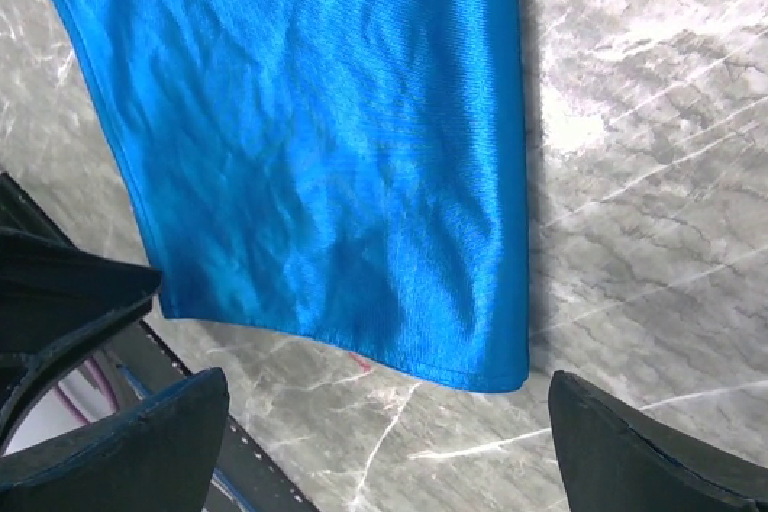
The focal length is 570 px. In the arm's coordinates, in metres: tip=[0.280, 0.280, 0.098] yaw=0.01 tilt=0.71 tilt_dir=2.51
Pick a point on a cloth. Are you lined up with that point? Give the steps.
Cloth: at (312, 125)
Going straight down, the gripper lands at: (504, 292)
Error right in the picture ≈ -0.094 m
Error up in the picture ≈ 0.047 m
Picture right, in the arm's axes = (cos(yaw), sin(yaw)) = (cos(0.01), sin(0.01)) = (1.000, 0.010)
Picture up, in the arm's axes = (-sin(yaw), cos(yaw)) = (-0.010, 1.000)
Move = error right × picture right + error up × picture up = -0.094 × (1.000, 0.010) + 0.047 × (-0.010, 1.000) = (-0.094, 0.046) m
New position = tip + move = (0.280, 0.280) + (-0.094, 0.046) = (0.186, 0.326) m
Length of the move = √((-0.094)² + 0.046²) = 0.105 m
Lined up (within 0.02 m)? 0.105 ≥ 0.02, so no
